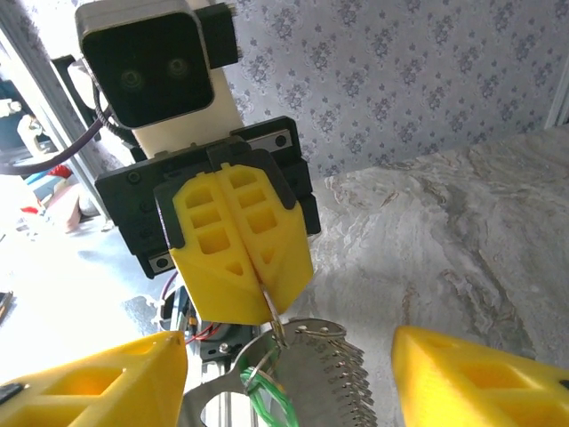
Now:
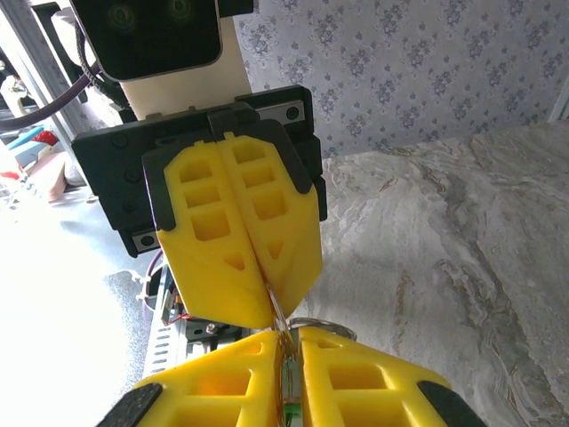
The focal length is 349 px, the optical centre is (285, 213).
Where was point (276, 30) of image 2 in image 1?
[273, 60]
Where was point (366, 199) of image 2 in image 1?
[369, 214]
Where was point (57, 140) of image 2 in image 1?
[71, 173]
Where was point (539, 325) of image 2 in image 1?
[544, 330]
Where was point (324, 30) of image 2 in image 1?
[319, 57]
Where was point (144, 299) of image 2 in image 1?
[159, 322]
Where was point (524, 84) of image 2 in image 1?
[517, 93]
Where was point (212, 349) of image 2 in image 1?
[226, 368]
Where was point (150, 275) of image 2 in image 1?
[164, 299]
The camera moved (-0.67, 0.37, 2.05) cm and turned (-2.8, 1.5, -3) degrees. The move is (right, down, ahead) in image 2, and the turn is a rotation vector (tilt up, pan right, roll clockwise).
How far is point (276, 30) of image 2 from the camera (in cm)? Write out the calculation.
In image 1: (273, 60)
Lens distortion: small
With the camera's turn undone = (273, 60) rotated by (2.8, -1.5, 3) degrees = (272, 38)
Shift in y = 38 - 30 = 8 px, too small to triangulate
Depth ≈ 58.7 cm
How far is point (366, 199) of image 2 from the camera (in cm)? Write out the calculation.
In image 1: (369, 214)
Lens distortion: small
With the camera's turn undone = (369, 214) rotated by (2.8, -1.5, 3) degrees = (360, 201)
Shift in x = 360 - 366 = -6 px, too small to triangulate
Depth ≈ 59.5 cm
